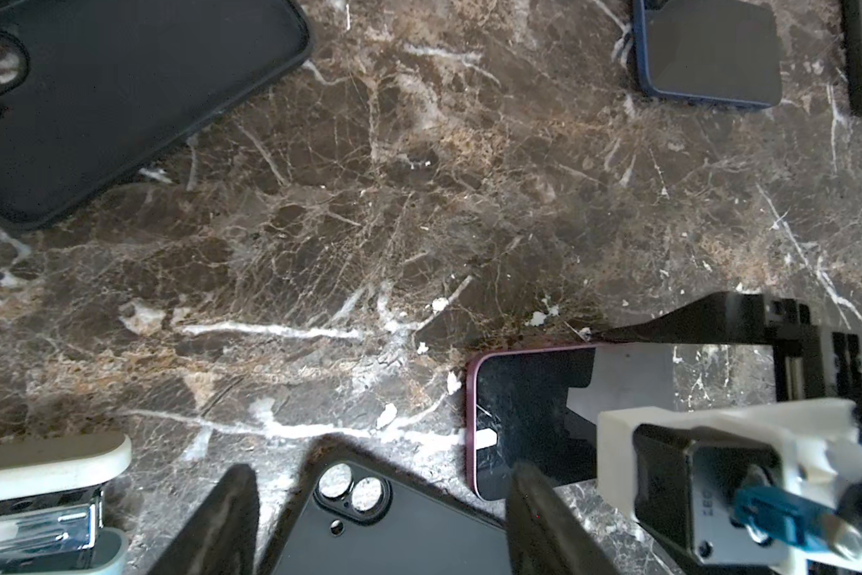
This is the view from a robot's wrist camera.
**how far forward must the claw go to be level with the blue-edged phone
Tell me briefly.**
About 26 centimeters.

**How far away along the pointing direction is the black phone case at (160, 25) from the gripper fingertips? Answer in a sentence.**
It's 15 centimeters.

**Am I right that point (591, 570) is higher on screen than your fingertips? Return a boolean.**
False.

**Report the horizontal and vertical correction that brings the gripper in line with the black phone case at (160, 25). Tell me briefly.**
9 centimeters to the left and 8 centimeters up, roughly.

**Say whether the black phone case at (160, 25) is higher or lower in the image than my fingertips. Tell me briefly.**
The black phone case at (160, 25) is higher in the image.

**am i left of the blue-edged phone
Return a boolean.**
True

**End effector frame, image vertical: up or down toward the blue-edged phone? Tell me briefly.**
Up, in the camera frame.

